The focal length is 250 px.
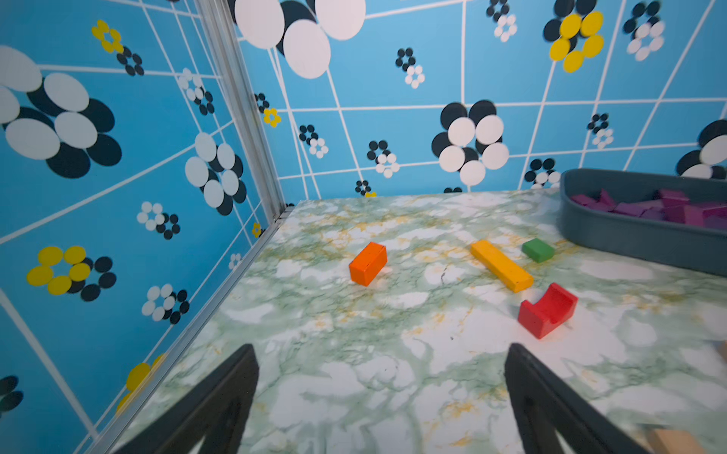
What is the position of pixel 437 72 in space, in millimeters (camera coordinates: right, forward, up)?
(117, 488, 250)

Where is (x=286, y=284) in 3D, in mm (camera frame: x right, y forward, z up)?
(-137, 390, -103)

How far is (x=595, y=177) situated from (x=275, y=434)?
0.580 meters

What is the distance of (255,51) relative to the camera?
0.491m

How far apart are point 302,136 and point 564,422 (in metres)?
0.575

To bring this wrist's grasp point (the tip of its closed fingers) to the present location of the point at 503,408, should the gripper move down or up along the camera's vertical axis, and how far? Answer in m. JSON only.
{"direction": "down", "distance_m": 0.115}

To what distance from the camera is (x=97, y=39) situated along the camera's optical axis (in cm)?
28.7

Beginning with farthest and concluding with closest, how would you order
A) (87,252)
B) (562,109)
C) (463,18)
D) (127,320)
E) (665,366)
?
(562,109) > (463,18) > (127,320) > (87,252) > (665,366)

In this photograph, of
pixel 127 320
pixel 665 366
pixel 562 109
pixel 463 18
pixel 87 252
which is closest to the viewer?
pixel 665 366

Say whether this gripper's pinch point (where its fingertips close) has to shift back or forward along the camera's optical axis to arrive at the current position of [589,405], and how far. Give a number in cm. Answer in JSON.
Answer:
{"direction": "back", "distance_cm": 2.7}

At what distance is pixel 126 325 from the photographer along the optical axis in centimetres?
30.2

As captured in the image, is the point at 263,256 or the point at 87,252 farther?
the point at 263,256

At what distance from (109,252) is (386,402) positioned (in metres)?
0.341

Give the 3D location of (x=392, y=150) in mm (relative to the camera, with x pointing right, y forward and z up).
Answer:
(36, 562, 128)

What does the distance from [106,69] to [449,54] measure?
0.497 meters

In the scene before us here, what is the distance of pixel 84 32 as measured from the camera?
0.903 ft

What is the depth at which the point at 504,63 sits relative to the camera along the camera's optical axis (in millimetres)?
473

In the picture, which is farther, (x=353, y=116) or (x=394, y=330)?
(x=353, y=116)

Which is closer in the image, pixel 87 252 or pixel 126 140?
pixel 87 252

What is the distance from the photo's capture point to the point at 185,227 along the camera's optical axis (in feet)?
1.273

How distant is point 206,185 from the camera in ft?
1.421

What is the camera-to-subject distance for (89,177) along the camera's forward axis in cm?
27.4

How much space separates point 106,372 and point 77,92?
283 millimetres

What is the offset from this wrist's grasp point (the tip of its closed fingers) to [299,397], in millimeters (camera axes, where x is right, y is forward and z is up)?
(-77, 161, -124)

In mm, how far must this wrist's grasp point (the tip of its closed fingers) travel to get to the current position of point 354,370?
208

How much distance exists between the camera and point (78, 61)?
26.9 cm

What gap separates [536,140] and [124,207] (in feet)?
2.255
